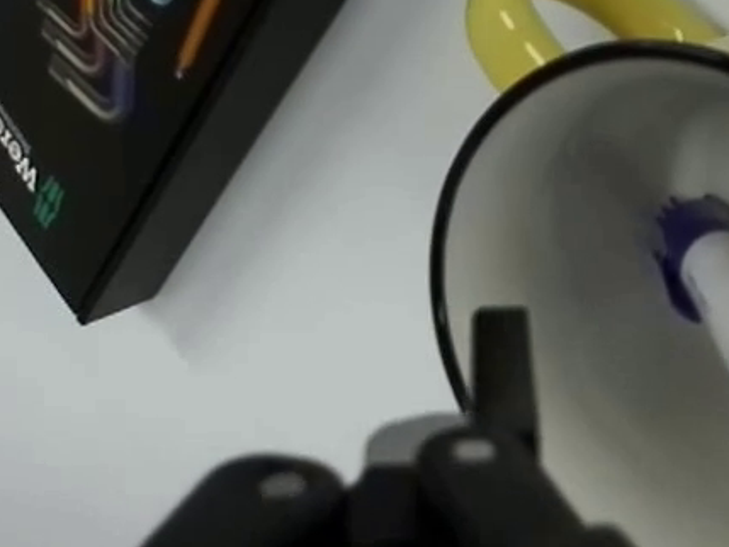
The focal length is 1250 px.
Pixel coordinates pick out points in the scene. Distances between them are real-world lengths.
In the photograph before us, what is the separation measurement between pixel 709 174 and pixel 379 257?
0.135m

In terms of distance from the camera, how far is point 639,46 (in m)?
0.189

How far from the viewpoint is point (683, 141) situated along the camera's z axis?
24.4 cm

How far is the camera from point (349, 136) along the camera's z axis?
36.0cm

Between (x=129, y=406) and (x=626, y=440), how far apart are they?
0.276 m

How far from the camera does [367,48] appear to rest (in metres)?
0.345

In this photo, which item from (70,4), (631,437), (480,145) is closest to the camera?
(480,145)

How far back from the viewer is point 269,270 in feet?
1.310

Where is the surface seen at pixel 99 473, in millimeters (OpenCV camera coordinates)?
(-102, 78, 503)

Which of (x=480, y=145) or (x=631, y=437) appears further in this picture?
(x=631, y=437)

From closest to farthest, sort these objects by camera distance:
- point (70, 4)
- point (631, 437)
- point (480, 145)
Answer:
point (480, 145) → point (631, 437) → point (70, 4)

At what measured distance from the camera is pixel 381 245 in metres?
0.363

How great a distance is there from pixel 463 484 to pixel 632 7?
6.27 inches

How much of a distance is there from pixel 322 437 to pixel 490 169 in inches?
7.92

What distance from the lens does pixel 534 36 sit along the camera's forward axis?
0.722 feet

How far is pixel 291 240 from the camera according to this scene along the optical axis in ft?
1.276

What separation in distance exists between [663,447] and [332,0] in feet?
0.536

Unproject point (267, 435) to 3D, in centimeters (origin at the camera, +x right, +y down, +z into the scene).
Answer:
(-3.1, 5.4, 42.4)

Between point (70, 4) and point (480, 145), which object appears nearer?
point (480, 145)

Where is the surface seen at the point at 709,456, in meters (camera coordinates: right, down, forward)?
(0.066, 0.035, 0.232)

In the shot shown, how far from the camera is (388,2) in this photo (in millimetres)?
336

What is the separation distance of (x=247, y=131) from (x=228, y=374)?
9.4 cm
